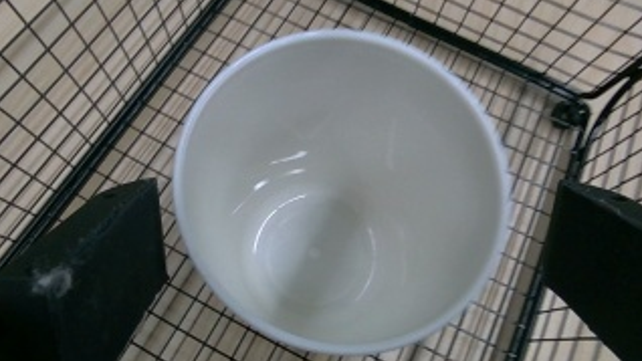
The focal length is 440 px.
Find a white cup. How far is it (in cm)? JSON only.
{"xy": [340, 184], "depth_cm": 18.1}
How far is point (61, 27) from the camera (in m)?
0.231
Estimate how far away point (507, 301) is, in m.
0.193
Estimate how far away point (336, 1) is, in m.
0.248
